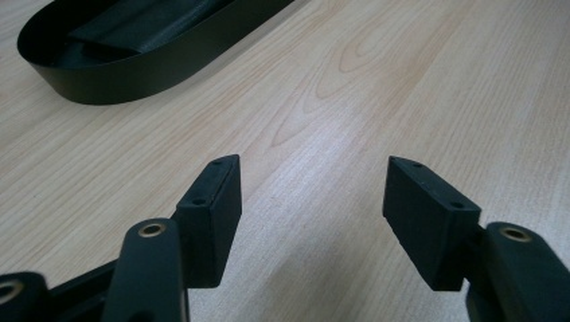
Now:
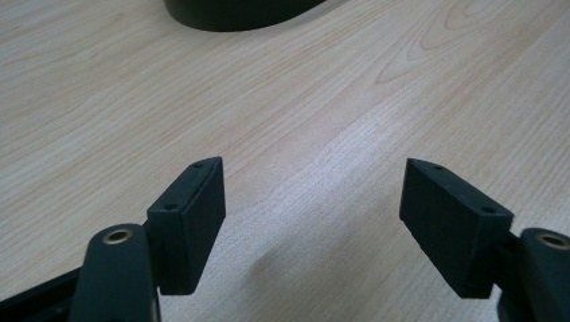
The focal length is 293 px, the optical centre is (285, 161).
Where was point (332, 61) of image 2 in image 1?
[227, 125]
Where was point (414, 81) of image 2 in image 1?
[310, 138]
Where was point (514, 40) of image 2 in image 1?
[403, 78]
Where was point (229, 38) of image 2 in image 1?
[119, 111]
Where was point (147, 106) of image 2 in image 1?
[19, 212]
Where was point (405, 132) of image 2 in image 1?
[302, 202]
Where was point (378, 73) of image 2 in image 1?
[274, 133]
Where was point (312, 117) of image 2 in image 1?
hidden
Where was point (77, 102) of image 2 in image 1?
out of view
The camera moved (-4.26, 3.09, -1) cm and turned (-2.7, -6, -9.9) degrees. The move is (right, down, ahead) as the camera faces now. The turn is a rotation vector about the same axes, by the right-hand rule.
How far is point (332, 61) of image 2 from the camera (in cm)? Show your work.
Match in image 1: (227, 125)
Lens distortion: small
Corrected for the turn = (227, 125) rotated by (2.7, 6, 9.9) degrees = (266, 105)
Shift in x = 266 - 332 = -66 px
Pixels from centre = 266 - 285 = -19 px
Depth = (focal length * move right - pixels from centre * move ahead) / shift = (293 * (-4.26) - (-19) * (-1)) / (-66) = (-1248.18 - 19) / (-66) = -1267.18 / (-66) = 19.2 cm
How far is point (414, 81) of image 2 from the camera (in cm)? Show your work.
Match in image 1: (310, 138)
Lens distortion: small
Corrected for the turn = (310, 138) rotated by (2.7, 6, 9.9) degrees = (346, 131)
Shift in x = 346 - 414 = -68 px
Pixels from centre = 346 - 285 = 61 px
Depth = (focal length * move right - pixels from centre * move ahead) / shift = (293 * (-4.26) - 61 * (-1)) / (-68) = (-1248.18 - (-61)) / (-68) = -1187.18 / (-68) = 17.5 cm
